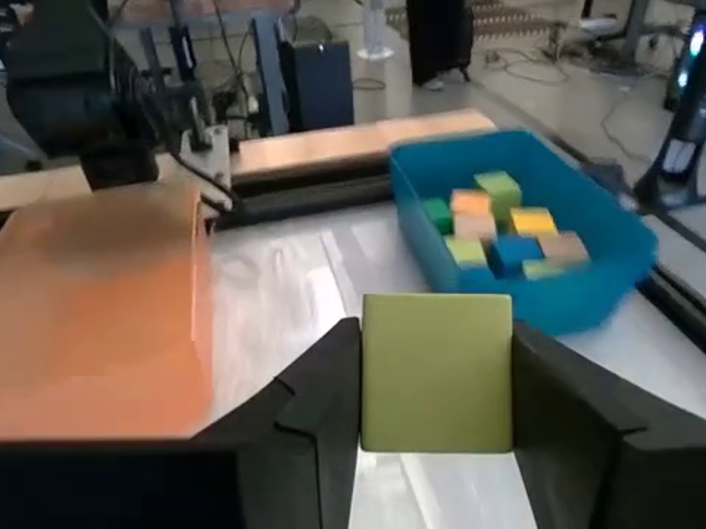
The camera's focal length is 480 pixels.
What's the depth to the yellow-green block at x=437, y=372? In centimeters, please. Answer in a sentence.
Seen from the camera, the yellow-green block at x=437, y=372 lies at a depth of 9.2 centimeters.
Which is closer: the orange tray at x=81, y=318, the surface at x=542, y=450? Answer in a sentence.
In the comparison between the orange tray at x=81, y=318 and the surface at x=542, y=450, the closer to the camera is the surface at x=542, y=450.
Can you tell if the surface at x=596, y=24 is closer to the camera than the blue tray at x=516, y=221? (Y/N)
N.
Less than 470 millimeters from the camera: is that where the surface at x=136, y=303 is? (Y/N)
Y.
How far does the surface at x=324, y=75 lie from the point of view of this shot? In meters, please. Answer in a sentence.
From where the picture was taken, the surface at x=324, y=75 is about 2.005 meters away.
